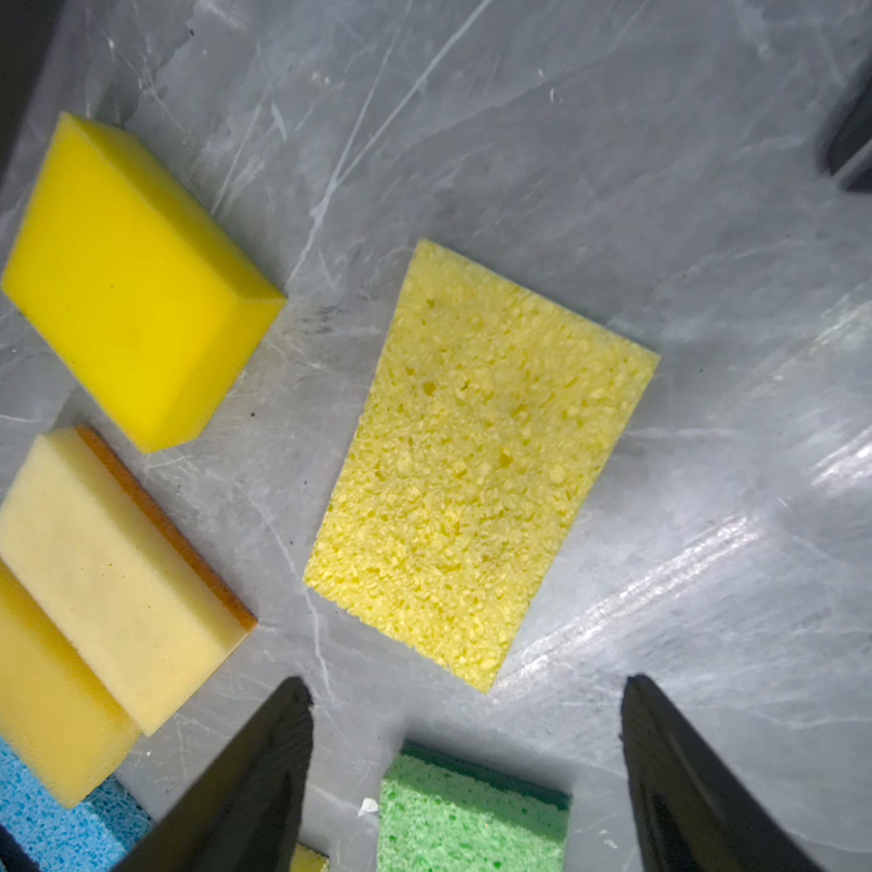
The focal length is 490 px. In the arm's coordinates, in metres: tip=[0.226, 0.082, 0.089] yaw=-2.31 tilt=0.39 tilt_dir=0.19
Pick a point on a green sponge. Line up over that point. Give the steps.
Green sponge: pixel (472, 816)
Going straight down, the gripper lands at: (526, 541)
Offset right in the picture ≈ -0.016 m
Offset up in the picture ≈ -0.103 m
Picture right, in the arm's axes = (cos(yaw), sin(yaw)) = (cos(-2.31), sin(-2.31)) = (-0.674, -0.739)
Picture up, in the arm's axes = (-sin(yaw), cos(yaw)) = (0.739, -0.674)
Move = offset right · picture right + offset up · picture up = -0.016 · (-0.674, -0.739) + (-0.103) · (0.739, -0.674) = (-0.065, 0.081) m
New position = tip + move = (0.226, 0.082) + (-0.065, 0.081) = (0.161, 0.163) m
Length of the move = √((-0.065)² + 0.081²) = 0.104 m
Already lined up (within 0.02 m)? 0.104 ≥ 0.02, so no
